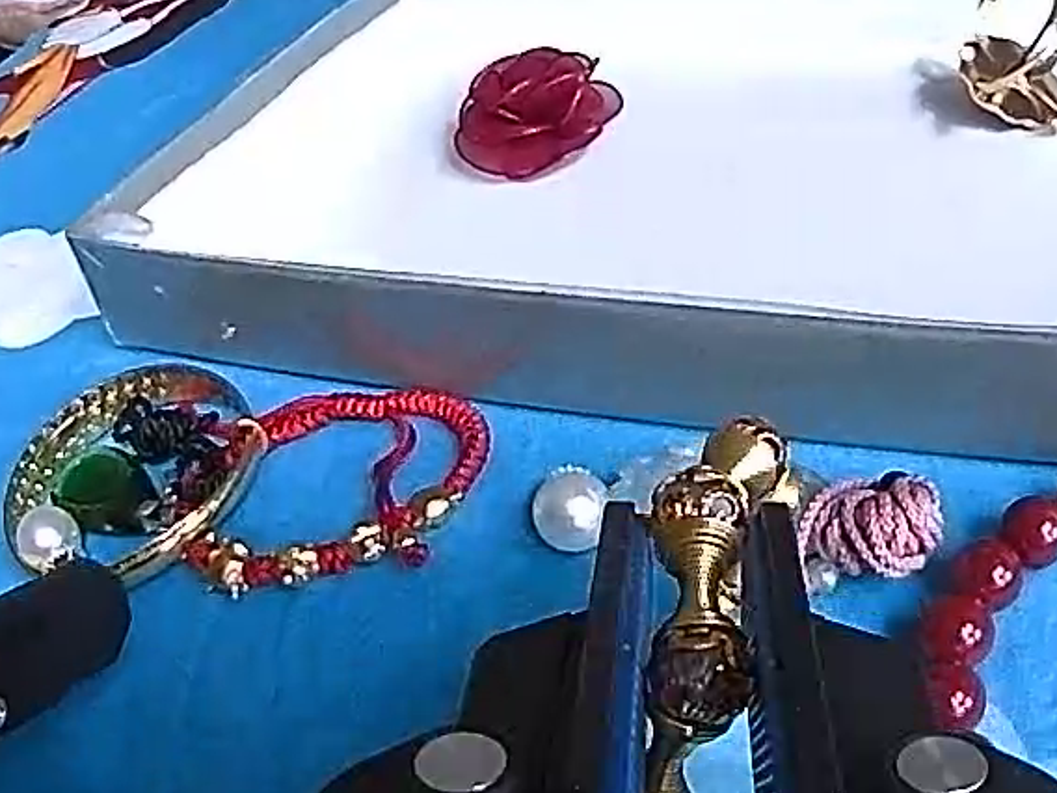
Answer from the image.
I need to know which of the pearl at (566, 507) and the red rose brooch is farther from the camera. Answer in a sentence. Of the pearl at (566, 507) and the red rose brooch, the more remote from the camera is the red rose brooch.
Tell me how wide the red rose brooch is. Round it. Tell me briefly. The red rose brooch is roughly 0.04 metres across.
